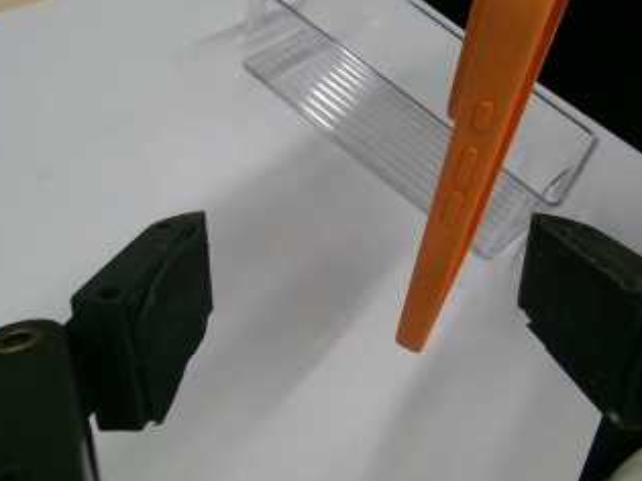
Q: How far from the case located at (465, 168) is the point at (1, 280)? Roughly is fine. Tell me briefly.
A: Estimated: 24 centimeters.
Q: How far back is the point at (1, 280) relative to the case located at (465, 168), as seen by the camera? Roughly is fine. Tell me briefly.
A: About 13 centimeters.
Q: Let me know the depth of the point at (492, 455). Roughly is fine. Answer in a sentence.
A: The point at (492, 455) sits about 25 centimeters away.
Q: For my depth test, please say which of the point at (616, 215) and the point at (196, 433) is the farther object. Answer in a sentence.
A: That's the point at (616, 215).
Q: Range to the point at (125, 345)? Roughly is fine. Answer in a sentence.
A: It's roughly 7 centimeters from the lens.
Q: How far are the point at (616, 215) and the point at (492, 455) from each other? Roughly is fine. Tell me briefly.
A: Somewhere around 26 centimeters.
